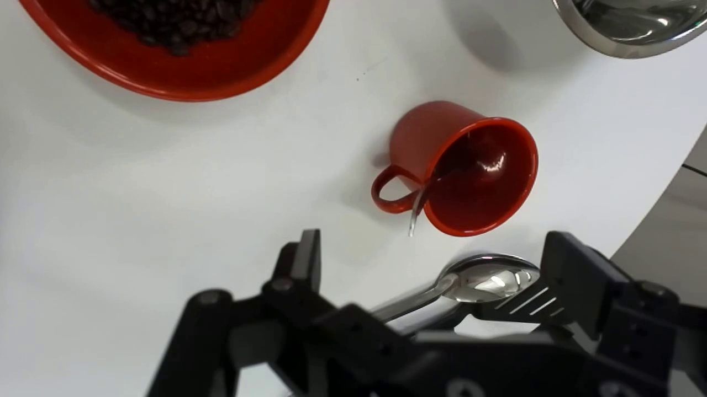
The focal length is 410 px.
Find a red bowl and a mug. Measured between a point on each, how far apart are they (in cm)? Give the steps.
Red bowl: at (229, 66), depth: about 25.5 cm
Mug: at (462, 153), depth: about 34.0 cm
Offset in the image plane: about 17.5 cm
Depth offset = 34.0 - 25.5 = 8.5 cm
Distance = sqrt(offset in the image plane^2 + depth offset^2) = sqrt(17.5^2 + 8.5^2) = 19.5 cm
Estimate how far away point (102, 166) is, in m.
0.291
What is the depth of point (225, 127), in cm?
30.1
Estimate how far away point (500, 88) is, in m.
0.348
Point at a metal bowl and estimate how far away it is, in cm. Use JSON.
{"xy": [627, 28], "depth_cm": 27.7}
